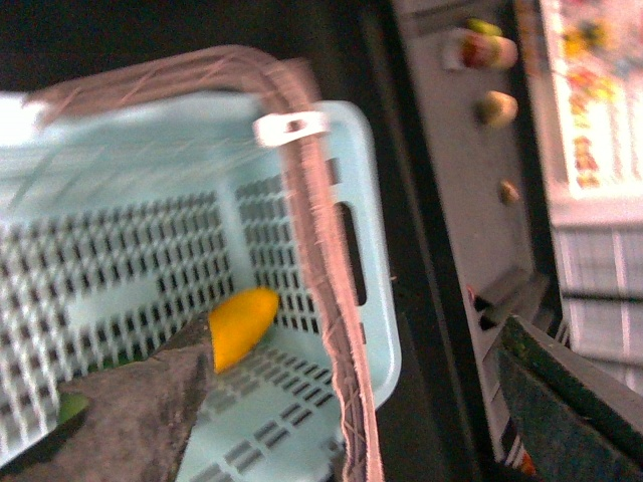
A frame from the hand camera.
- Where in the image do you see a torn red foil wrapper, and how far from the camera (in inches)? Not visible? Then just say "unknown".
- unknown
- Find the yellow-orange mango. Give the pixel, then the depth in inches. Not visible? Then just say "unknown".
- (241, 323), 16.4 inches
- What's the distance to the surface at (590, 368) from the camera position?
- 3.1 inches.
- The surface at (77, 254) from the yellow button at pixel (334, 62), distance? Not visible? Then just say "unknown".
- unknown
